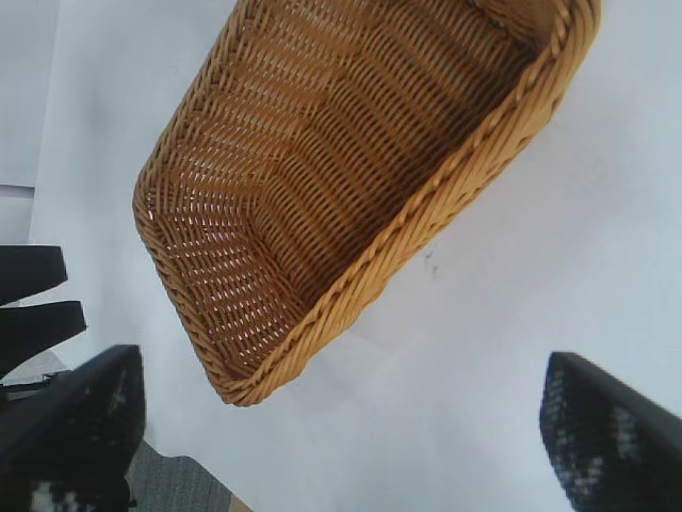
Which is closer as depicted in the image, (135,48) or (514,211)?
(514,211)

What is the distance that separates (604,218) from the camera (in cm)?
27.1

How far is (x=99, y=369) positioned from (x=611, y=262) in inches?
9.51

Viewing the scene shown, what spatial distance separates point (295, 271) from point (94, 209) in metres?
0.313

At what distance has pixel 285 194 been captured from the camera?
0.406m

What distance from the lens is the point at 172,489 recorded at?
1.580 meters

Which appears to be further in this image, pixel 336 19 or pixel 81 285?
pixel 81 285

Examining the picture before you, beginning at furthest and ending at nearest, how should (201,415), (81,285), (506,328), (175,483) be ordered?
1. (175,483)
2. (81,285)
3. (201,415)
4. (506,328)

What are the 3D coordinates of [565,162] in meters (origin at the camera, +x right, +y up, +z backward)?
(0.114, 0.042, -0.284)

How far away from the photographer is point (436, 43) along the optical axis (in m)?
0.333

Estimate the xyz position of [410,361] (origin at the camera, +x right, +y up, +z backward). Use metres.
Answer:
(0.040, -0.071, -0.332)

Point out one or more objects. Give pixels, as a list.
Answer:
- basket (459, 181)

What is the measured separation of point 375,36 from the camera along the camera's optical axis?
0.359 meters

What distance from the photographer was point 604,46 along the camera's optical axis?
27.7 centimetres

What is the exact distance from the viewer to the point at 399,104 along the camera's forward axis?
347 millimetres

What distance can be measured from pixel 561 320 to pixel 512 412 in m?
0.056

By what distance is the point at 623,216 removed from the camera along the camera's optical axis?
10.48 inches

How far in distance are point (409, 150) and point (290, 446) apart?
0.748ft
